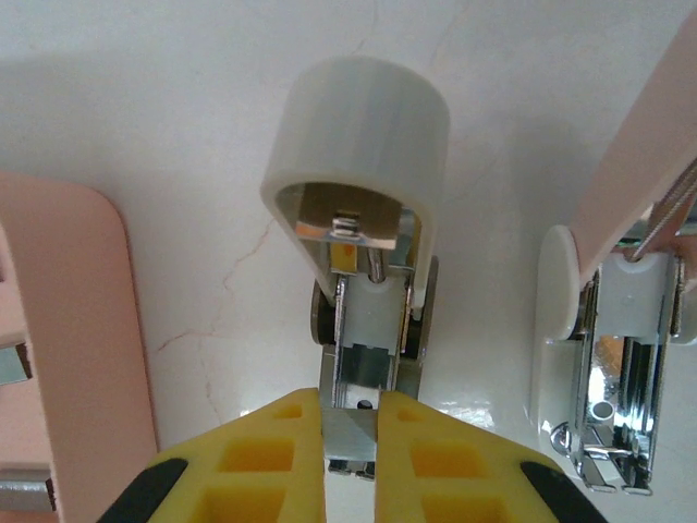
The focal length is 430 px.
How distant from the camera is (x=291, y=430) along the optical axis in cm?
7.2

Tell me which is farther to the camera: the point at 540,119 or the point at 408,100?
the point at 540,119

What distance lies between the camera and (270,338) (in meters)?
0.127

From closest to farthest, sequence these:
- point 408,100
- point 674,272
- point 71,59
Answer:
1. point 408,100
2. point 674,272
3. point 71,59

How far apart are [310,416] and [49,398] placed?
6.1cm

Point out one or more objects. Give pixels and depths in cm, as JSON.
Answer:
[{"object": "opened stapler", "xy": [359, 142], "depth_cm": 4.7}]

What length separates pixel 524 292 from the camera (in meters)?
0.111

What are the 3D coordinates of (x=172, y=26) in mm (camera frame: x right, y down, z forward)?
(-48, -65, 117)

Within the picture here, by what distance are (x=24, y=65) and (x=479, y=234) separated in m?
0.143

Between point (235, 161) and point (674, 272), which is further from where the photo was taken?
point (235, 161)

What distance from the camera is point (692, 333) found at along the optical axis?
3.33 inches

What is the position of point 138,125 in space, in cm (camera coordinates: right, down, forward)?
(-6.1, -4.0, 12.4)

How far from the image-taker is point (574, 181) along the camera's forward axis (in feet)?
0.341

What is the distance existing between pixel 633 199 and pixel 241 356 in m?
0.108

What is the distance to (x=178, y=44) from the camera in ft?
0.386

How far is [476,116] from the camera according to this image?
0.106 metres

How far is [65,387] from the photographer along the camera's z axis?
99mm

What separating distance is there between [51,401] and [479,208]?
11.0cm
